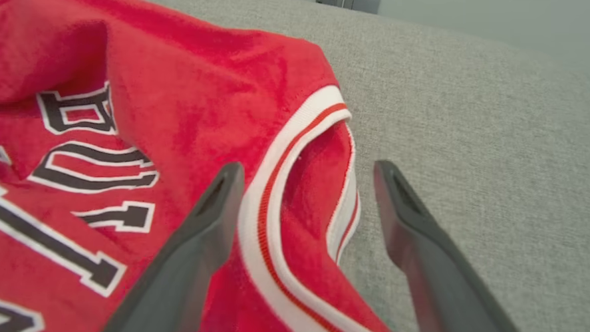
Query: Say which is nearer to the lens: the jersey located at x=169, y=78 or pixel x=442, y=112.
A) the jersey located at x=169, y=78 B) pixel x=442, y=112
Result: A
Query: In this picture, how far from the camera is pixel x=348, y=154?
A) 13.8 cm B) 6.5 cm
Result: A
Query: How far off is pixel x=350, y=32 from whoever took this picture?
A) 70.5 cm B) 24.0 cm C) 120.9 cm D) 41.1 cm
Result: B
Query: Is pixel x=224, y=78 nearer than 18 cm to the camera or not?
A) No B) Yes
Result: B
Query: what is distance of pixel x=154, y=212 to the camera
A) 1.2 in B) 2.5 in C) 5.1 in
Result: C
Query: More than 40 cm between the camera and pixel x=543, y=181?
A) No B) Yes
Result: A
